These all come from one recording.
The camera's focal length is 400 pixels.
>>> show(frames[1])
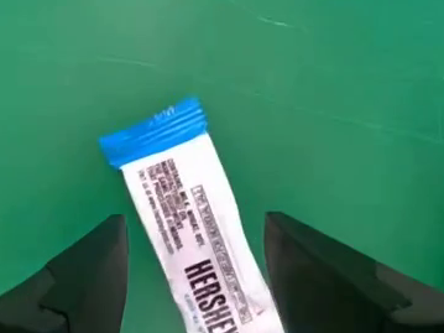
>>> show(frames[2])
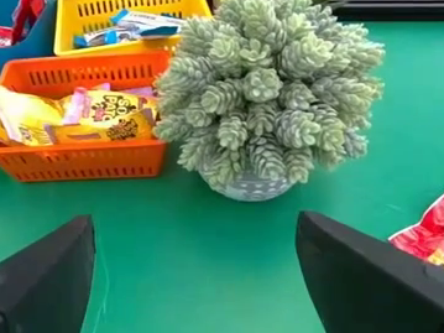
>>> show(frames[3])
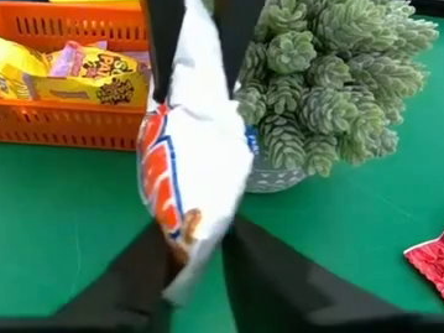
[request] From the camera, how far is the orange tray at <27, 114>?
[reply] Its depth is about 0.245 meters.
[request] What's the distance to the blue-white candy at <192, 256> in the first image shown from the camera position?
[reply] Approximately 0.129 meters.
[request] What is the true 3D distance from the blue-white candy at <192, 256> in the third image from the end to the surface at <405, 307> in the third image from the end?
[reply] approx 0.075 meters
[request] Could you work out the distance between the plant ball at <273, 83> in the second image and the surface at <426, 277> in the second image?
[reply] Close to 0.162 meters.
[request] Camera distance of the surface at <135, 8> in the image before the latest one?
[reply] 0.443 meters, roughly.
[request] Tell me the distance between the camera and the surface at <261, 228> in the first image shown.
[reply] Roughly 0.139 meters from the viewpoint.
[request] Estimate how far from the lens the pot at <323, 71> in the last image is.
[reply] About 0.201 meters.
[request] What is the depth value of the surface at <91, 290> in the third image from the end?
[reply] Around 0.064 meters.
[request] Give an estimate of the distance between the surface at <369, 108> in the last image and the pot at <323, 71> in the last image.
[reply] I'd say 0.027 meters.
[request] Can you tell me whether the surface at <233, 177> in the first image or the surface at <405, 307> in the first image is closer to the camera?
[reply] Going with the surface at <405, 307> in the first image.
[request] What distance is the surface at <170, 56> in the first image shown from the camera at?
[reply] I'd estimate 0.129 meters.
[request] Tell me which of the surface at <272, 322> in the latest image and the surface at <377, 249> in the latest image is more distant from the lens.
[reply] It's the surface at <377, 249> in the latest image.
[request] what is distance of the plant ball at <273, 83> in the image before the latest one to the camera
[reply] I'd say 0.223 meters.
